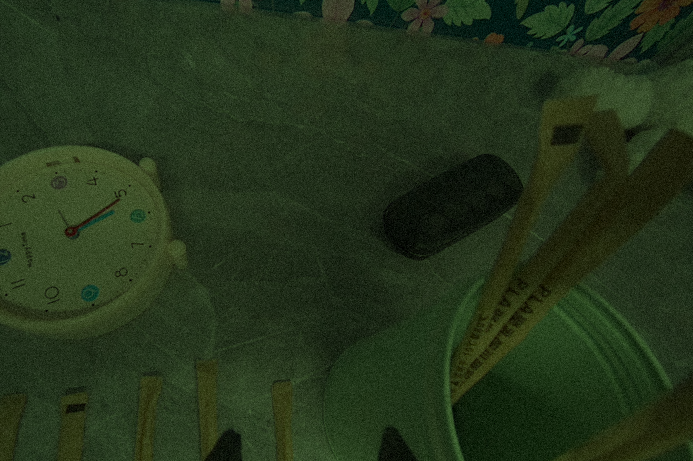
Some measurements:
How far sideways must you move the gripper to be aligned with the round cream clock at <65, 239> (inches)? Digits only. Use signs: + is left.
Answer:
+6.6
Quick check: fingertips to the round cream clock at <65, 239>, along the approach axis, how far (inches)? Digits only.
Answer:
5.6
